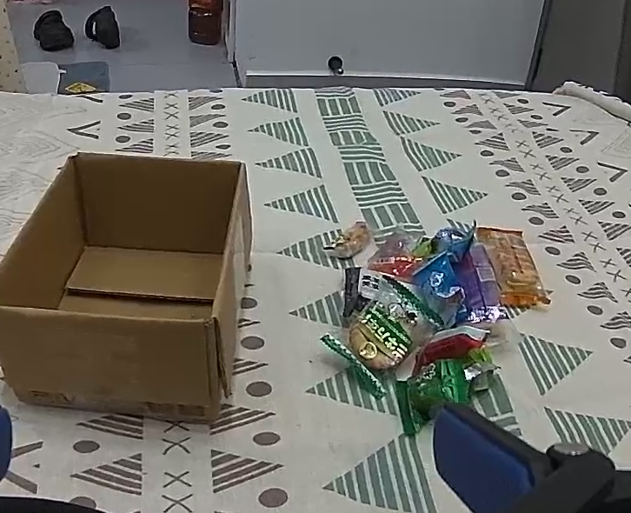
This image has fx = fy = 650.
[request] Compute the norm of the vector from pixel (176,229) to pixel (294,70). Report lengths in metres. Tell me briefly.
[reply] About 1.434 m apart.
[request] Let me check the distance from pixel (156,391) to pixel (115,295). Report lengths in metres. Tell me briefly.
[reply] Roughly 0.144 m in a straight line.
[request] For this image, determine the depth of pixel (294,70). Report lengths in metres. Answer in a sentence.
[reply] Pixel (294,70) sits about 1.888 m away.
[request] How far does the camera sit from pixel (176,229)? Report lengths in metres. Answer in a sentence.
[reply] I'd say 0.557 m.
